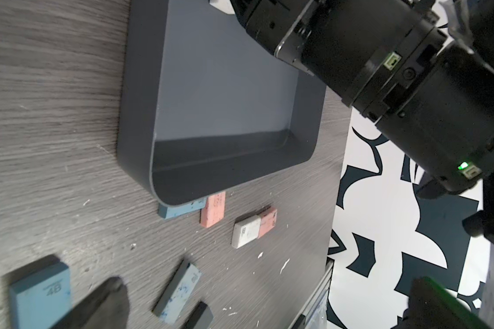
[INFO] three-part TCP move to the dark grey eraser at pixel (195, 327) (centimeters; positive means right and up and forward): -6.5, -20.1, 10.9
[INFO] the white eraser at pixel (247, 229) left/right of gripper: left
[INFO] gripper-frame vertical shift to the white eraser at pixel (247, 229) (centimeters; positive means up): -16.3
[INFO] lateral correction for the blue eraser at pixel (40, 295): left
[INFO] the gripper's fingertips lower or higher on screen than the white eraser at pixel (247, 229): lower
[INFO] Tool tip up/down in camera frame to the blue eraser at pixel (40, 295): down
